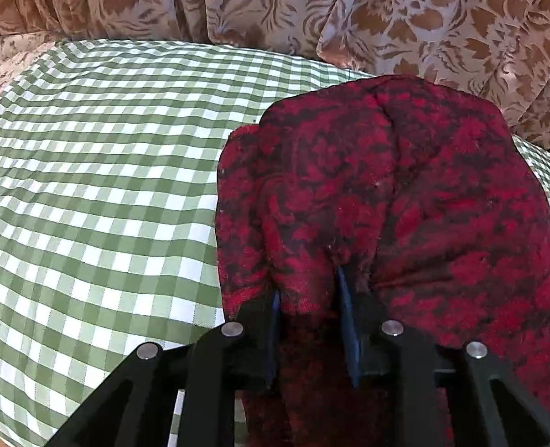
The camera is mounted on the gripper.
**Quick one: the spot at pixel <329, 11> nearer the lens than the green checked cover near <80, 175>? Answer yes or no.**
No

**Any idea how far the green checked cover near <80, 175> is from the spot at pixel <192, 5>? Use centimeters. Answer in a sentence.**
The estimated distance from the spot at pixel <192, 5> to the green checked cover near <80, 175> is 32.6cm.

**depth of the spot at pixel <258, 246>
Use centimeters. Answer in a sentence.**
In this image, the depth of the spot at pixel <258, 246> is roughly 12.6cm.

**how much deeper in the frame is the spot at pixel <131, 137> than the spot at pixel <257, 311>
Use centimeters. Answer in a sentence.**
From the viewpoint, the spot at pixel <131, 137> is farther than the spot at pixel <257, 311> by approximately 16.2cm.

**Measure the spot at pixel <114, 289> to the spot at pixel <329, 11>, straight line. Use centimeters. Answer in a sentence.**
In the real scene, the spot at pixel <114, 289> and the spot at pixel <329, 11> are separated by 45.4cm, point to point.

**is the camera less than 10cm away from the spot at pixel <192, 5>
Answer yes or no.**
No

